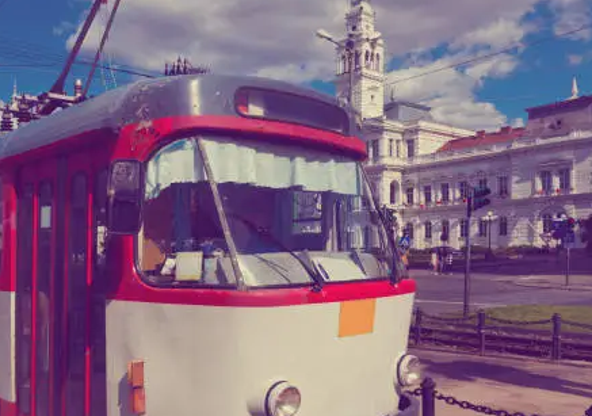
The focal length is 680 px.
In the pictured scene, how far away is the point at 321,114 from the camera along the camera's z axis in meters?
5.43

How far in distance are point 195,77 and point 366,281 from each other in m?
1.97

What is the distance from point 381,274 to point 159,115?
214 cm

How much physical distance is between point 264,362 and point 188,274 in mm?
744

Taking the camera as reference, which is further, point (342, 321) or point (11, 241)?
point (11, 241)

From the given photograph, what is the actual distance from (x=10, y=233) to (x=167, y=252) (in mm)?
2168

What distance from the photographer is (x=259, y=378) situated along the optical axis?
4.36 metres

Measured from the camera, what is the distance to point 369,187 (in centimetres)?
591

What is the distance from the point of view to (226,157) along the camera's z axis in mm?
4737

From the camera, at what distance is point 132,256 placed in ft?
15.1

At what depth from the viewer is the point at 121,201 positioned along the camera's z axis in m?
4.29

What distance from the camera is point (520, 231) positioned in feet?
259

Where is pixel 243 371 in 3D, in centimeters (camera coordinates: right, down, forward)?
(-33, 103, 431)

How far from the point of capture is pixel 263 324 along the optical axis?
170 inches

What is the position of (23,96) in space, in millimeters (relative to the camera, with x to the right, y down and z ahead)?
(-4374, -1783, 10632)

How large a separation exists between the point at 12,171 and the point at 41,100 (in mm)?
3198

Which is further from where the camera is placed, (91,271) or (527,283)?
(527,283)

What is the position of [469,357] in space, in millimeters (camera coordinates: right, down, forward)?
(3323, 2861, 13507)

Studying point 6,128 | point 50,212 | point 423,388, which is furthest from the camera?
point 6,128

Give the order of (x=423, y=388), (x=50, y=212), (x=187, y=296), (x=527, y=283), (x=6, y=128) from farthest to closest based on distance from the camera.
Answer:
1. (x=527, y=283)
2. (x=6, y=128)
3. (x=423, y=388)
4. (x=50, y=212)
5. (x=187, y=296)

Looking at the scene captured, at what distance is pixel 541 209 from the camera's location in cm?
7658

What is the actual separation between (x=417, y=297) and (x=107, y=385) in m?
23.2

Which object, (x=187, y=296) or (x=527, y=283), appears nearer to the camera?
(x=187, y=296)
